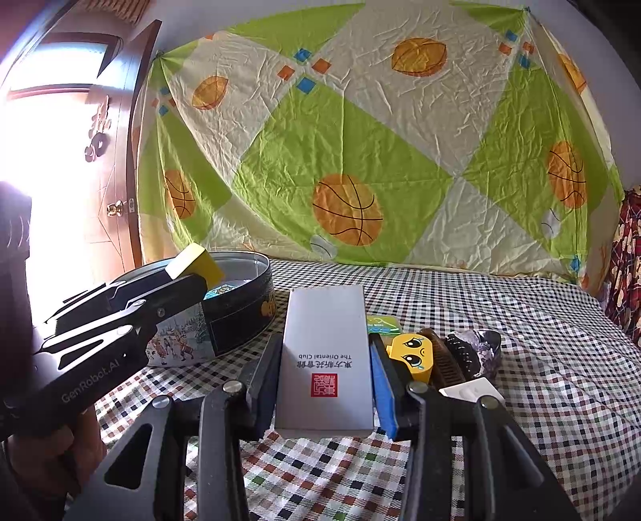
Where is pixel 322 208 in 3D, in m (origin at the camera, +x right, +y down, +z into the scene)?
(-0.002, -0.149, 0.530)

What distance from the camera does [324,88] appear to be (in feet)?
1.43

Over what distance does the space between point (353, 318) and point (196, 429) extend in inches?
3.34

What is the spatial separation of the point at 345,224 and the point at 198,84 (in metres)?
0.63

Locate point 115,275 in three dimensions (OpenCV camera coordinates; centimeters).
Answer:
(-94.3, -0.1, 82.5)

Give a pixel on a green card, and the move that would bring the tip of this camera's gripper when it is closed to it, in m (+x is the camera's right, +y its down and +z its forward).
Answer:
(383, 323), offset (0.064, 0.015, 0.130)

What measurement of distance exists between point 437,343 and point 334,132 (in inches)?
17.98

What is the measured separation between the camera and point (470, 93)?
0.35 metres

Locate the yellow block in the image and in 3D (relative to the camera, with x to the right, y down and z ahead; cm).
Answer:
(196,259), at (-8.0, -1.1, 14.0)

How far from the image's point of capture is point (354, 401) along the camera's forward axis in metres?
0.09

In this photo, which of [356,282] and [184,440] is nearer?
[184,440]

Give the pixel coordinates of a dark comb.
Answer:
(449,357)

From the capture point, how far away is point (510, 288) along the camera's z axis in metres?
0.38

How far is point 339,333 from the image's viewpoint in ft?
0.37

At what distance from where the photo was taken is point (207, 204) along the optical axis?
62.6 centimetres

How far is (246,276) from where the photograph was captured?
44.0cm

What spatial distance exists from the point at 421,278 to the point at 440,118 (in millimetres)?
344

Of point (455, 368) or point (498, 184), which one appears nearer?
point (455, 368)

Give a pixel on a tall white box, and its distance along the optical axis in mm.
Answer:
[327, 357], 104 mm

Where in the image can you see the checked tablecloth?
(541, 361)

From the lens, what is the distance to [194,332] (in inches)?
8.51

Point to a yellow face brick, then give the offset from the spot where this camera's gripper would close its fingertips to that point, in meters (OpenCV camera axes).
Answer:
[411,355], offset (0.073, 0.030, 0.062)
